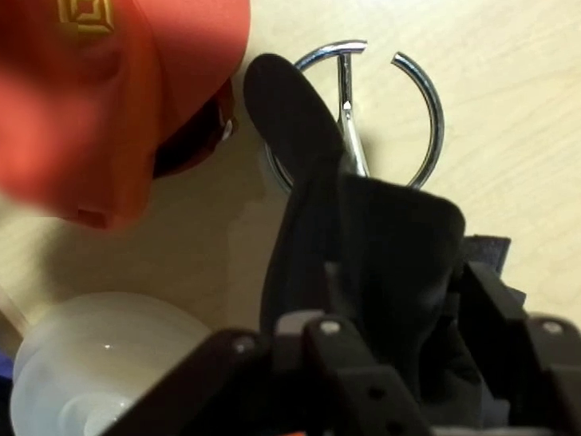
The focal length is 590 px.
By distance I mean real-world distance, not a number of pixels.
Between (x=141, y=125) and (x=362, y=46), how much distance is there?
0.166 meters

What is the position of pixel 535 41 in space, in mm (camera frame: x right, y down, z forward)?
(171, -123, 409)

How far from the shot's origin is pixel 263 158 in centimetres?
44.5

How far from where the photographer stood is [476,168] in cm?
44.2

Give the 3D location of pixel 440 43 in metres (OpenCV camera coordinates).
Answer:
(0.105, -0.122, 0.413)

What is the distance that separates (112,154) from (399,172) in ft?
0.699

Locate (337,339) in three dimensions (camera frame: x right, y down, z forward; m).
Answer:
(0.010, 0.025, 0.121)

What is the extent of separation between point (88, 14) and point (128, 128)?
0.212 feet

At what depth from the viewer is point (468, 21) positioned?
0.407 m

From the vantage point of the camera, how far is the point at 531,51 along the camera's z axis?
412 millimetres

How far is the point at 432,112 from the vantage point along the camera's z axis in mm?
429

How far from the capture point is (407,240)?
0.556ft

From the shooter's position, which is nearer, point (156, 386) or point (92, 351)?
point (156, 386)

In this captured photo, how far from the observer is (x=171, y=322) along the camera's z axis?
0.485 meters

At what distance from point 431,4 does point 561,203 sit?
181 millimetres

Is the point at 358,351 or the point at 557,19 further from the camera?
the point at 557,19

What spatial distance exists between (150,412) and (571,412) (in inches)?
2.67

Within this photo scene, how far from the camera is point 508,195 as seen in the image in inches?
17.66

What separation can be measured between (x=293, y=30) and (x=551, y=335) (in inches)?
13.16

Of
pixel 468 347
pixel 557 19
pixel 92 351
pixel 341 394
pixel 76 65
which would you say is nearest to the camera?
pixel 341 394

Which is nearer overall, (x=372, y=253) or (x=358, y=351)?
(x=358, y=351)

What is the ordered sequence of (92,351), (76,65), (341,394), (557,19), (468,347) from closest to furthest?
(341,394) < (468,347) < (76,65) < (557,19) < (92,351)

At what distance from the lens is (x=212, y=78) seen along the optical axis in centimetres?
38.5
